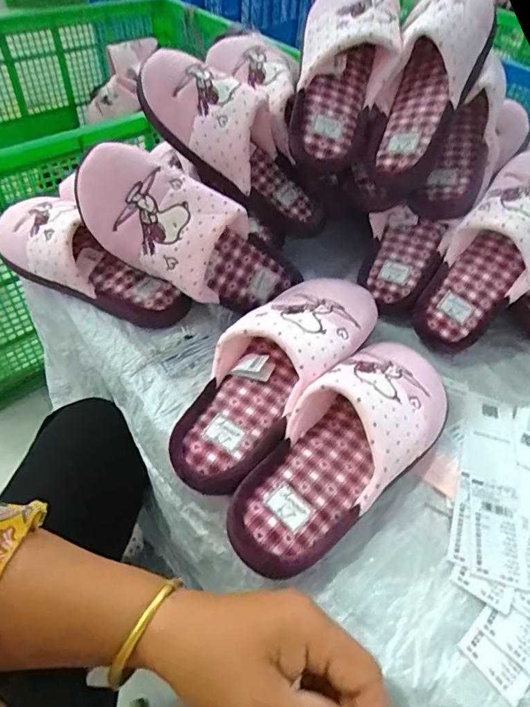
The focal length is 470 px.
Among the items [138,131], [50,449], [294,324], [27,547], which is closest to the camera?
[27,547]

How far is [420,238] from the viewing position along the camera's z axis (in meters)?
0.556

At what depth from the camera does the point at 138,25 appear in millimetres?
1325

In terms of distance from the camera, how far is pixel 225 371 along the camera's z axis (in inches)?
17.58

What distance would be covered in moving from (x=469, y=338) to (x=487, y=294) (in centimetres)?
5.3

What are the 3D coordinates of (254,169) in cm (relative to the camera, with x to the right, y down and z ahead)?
(-1.2, -21.8, 54.8)

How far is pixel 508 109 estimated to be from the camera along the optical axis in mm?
562

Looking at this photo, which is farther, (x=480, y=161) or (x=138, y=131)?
(x=138, y=131)

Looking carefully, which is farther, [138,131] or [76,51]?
[76,51]

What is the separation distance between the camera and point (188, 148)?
53.0 centimetres

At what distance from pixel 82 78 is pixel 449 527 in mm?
1653

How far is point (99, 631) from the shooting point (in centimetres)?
28.2

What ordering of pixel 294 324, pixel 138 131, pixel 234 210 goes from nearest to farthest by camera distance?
1. pixel 294 324
2. pixel 234 210
3. pixel 138 131

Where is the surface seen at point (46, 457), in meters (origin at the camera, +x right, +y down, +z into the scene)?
(-0.241, 0.114, 0.529)

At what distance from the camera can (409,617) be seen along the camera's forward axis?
0.351 metres

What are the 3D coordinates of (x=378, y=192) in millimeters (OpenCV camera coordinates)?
(129, -184, 525)

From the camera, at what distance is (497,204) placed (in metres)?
0.491

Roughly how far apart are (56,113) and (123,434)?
1.082 metres

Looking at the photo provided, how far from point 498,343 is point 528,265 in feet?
0.356

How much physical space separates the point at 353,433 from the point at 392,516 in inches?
2.96

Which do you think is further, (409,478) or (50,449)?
(50,449)

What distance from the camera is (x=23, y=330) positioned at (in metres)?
0.945

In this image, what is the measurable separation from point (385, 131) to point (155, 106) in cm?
27.4
